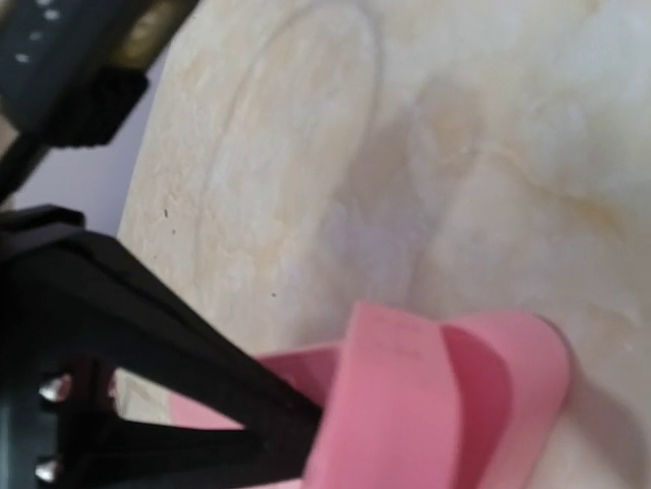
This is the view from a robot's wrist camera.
What's the depth to the spot at [254, 260], in centimeters? Answer in JSON. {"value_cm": 24.9}
distance camera the spot at [329, 231]
[centimeters] Answer in JSON. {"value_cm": 20.0}
Can you tell if the spot at [91, 277] is closer to the camera than the spot at [255, 129]? Answer in JSON. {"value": true}
Can you tell how far the spot at [95, 373] is from the camera, in centimeters? Answer in JSON. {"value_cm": 12.2}
